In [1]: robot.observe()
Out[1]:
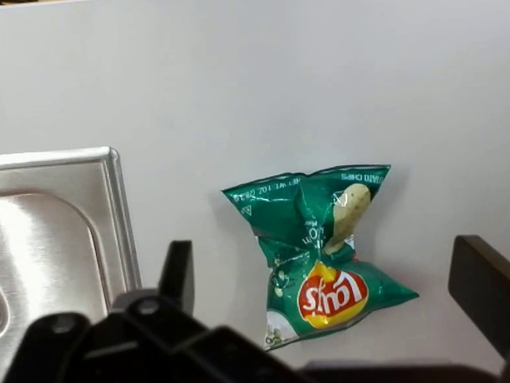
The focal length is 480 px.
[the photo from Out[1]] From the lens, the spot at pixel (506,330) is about 13.2 centimeters away.
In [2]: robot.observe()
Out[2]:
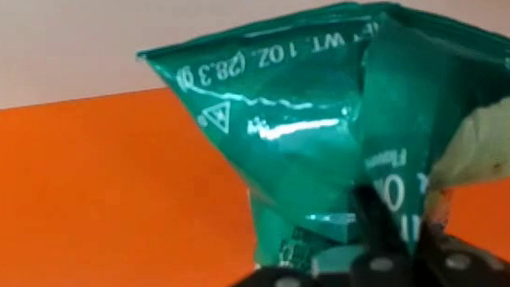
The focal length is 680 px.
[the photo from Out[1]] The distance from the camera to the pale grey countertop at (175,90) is 37.3 centimeters.
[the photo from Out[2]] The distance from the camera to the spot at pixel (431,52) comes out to 14.6 centimeters.
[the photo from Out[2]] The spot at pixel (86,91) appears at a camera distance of 41.5 centimeters.
